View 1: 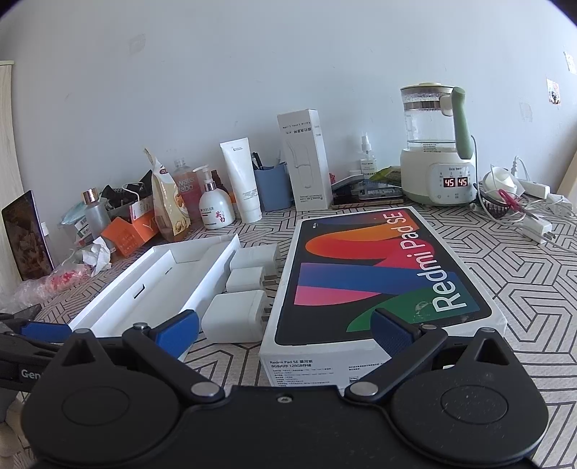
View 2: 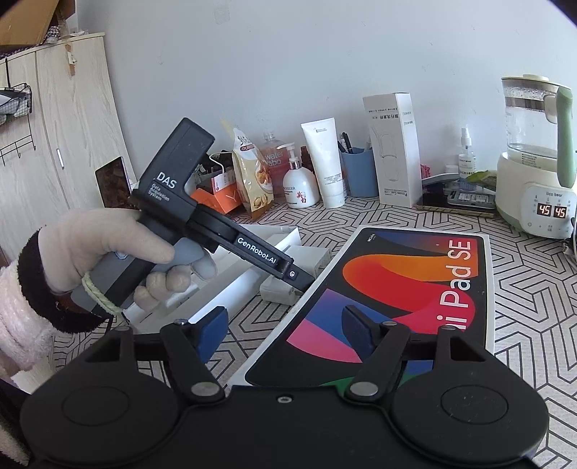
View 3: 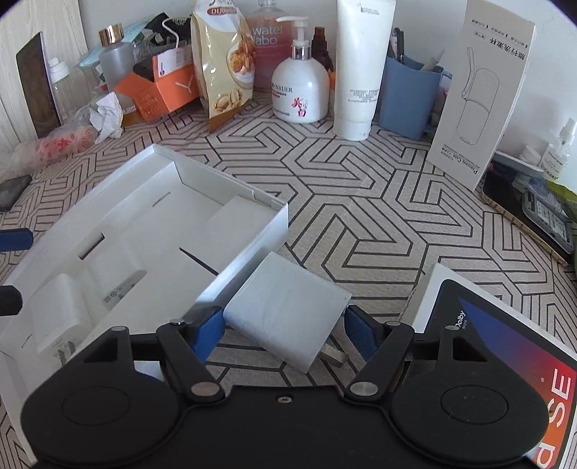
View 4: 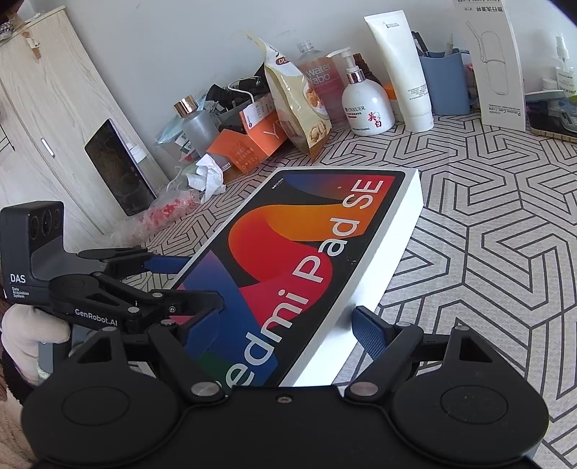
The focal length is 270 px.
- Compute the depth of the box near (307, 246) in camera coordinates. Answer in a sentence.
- I'd say 20.1 cm.
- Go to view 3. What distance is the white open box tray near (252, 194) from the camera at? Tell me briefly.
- Estimated at 19.5 cm.
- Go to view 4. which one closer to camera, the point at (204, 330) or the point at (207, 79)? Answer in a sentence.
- It's the point at (204, 330).
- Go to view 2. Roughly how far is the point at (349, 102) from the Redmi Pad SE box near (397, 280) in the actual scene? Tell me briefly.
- approx 47.0 cm
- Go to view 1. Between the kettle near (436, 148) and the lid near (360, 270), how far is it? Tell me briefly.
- Roughly 33.7 cm in a straight line.
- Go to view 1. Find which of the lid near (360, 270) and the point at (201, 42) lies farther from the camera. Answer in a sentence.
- It's the point at (201, 42).
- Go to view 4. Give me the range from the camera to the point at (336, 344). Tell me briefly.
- 14.8 cm from the camera.
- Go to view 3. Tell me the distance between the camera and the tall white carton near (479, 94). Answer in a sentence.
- It's about 17.6 cm away.
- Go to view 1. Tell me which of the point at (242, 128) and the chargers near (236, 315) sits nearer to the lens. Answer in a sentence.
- That would be the chargers near (236, 315).
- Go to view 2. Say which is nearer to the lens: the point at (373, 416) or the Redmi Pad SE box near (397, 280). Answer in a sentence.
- It's the point at (373, 416).
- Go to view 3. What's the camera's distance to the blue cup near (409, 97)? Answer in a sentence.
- The depth is 26.3 cm.
